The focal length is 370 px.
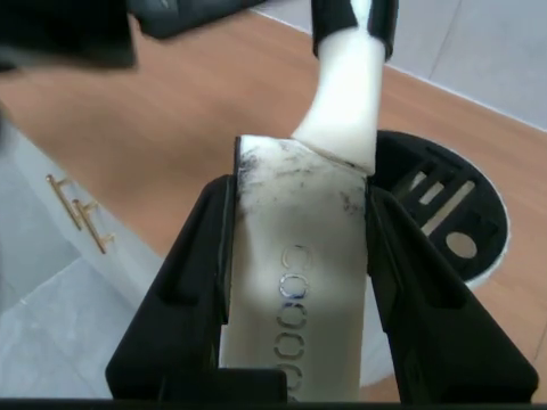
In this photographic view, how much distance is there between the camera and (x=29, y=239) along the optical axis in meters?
1.069

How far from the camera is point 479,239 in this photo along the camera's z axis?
0.227 metres

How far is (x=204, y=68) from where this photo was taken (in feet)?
2.403

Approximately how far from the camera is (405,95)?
692 millimetres

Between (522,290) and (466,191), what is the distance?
0.253 metres

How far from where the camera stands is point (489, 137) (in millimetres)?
612

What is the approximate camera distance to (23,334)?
1180 millimetres

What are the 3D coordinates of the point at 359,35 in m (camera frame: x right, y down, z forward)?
(0.031, -0.061, 0.134)

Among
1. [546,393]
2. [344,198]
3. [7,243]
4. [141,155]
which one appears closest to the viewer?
[344,198]

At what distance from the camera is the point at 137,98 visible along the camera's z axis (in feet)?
2.143

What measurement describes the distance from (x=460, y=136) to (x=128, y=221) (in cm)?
53.0

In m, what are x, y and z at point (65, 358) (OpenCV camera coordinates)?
(-0.644, 0.475, 1.135)

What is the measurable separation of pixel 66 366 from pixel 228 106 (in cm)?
98.8

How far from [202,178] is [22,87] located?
432 mm

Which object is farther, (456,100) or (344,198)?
(456,100)

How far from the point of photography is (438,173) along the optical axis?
261 mm

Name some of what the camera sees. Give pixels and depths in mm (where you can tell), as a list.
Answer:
- holder (458, 211): 241 mm
- blade (300, 308)

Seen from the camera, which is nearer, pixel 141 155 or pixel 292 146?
pixel 292 146
